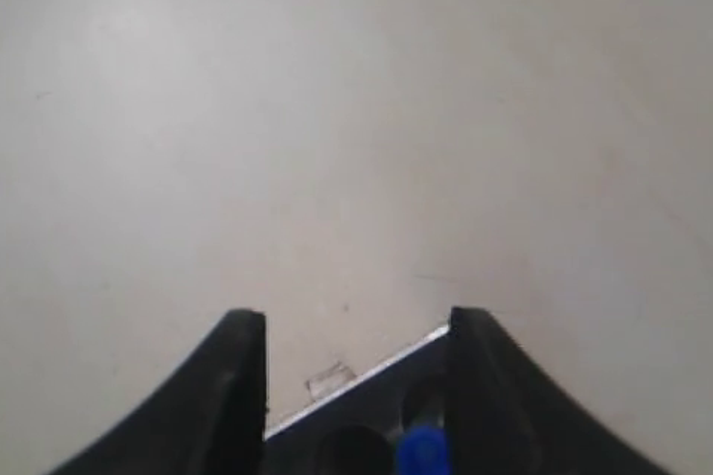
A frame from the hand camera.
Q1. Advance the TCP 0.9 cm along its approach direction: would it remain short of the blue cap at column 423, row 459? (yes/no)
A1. Yes.

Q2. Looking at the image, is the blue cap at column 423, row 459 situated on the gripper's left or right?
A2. Right!

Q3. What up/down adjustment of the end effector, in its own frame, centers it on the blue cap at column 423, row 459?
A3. Down 3.9 cm.

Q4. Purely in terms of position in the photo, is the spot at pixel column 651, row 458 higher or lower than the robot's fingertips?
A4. Lower.

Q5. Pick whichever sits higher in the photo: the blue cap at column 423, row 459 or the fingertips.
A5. The fingertips.

